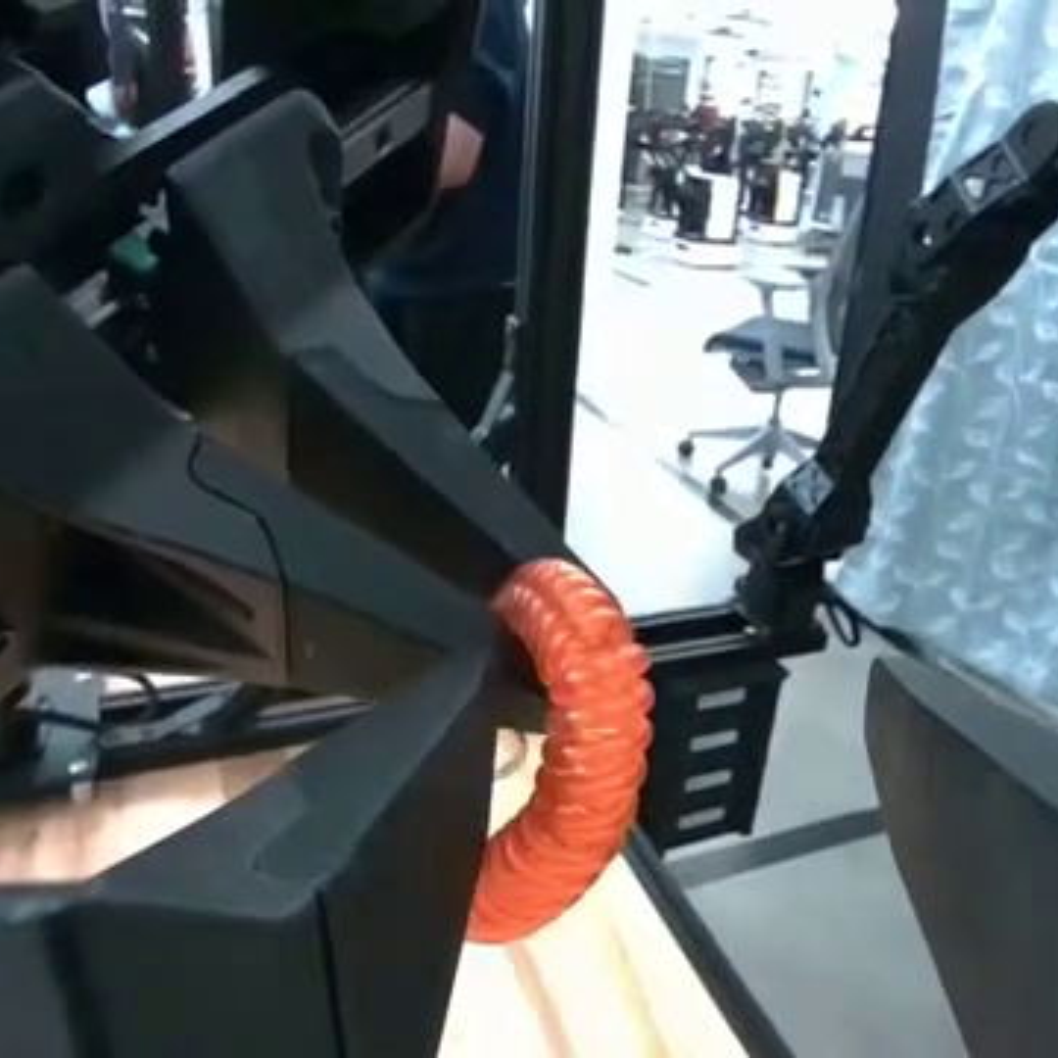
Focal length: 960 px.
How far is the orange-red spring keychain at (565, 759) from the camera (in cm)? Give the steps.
True size ~ 4.3 cm
Opposite edges: (552, 918), (581, 572)
Size in the image = sqrt((581 - 552)**2 + (918 - 572)**2) = 347 px
Distance from the camera = focal length * true size / size in the image = 960 * 4.3 / 347 = 11.9 cm
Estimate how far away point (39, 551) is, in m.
0.118
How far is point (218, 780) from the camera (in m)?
0.640
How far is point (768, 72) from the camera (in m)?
4.531
